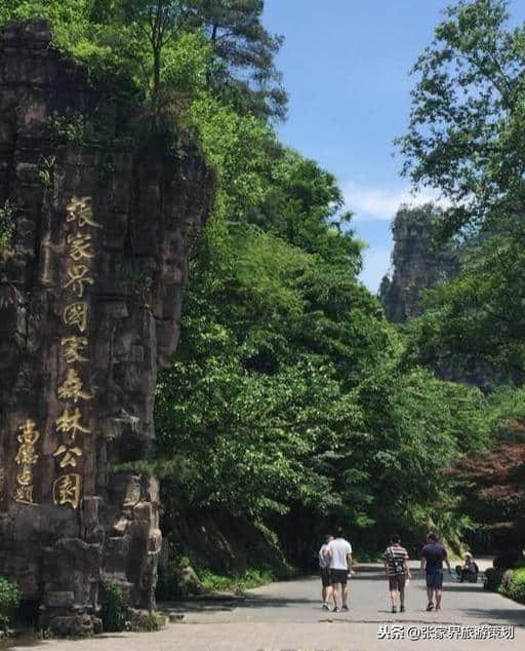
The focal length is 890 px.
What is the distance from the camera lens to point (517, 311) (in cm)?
1892

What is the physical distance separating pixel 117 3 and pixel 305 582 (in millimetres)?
16687

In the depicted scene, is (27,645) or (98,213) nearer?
(27,645)

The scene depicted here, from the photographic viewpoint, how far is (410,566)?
3550 centimetres

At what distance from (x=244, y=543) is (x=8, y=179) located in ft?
52.8

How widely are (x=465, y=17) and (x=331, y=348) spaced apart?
12.4m

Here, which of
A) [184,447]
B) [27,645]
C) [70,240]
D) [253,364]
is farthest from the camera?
[253,364]

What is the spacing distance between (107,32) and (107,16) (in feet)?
15.8

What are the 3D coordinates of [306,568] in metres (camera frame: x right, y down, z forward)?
(1.48, 8.26, 30.33)

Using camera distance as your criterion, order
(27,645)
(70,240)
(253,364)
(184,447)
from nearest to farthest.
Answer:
(27,645) → (70,240) → (184,447) → (253,364)

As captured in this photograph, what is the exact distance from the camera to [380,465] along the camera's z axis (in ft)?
94.2

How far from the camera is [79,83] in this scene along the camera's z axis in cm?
1397

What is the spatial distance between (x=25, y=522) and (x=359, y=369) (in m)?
17.9

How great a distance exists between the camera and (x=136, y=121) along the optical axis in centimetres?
1420

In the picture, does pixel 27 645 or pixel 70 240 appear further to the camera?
pixel 70 240

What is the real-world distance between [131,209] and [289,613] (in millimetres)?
7775

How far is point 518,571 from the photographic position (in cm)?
2069

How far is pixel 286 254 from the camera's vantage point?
27.8 metres

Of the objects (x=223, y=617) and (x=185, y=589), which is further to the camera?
(x=185, y=589)

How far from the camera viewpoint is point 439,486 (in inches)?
1192

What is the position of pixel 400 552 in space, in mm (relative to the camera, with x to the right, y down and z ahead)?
(2485, 4093, 16047)

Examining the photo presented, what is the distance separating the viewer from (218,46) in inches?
1204

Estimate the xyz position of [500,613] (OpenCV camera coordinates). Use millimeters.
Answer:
(4380, 5284, 16359)
